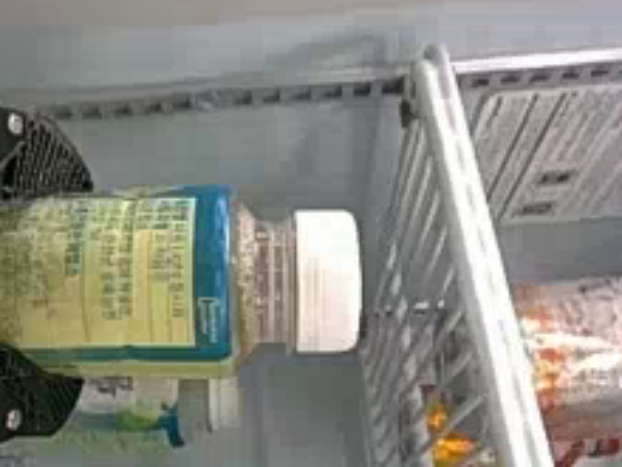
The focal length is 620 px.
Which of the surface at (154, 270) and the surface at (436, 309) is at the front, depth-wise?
surface at (154, 270)
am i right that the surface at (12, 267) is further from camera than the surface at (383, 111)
No.
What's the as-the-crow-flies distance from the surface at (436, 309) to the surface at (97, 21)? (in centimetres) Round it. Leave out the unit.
19
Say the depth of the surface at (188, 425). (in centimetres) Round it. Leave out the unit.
35
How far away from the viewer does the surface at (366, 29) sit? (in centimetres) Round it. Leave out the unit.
27
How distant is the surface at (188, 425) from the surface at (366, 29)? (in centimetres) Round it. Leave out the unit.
24
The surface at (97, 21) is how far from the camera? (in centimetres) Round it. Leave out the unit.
25
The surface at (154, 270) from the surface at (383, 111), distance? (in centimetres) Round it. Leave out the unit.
19
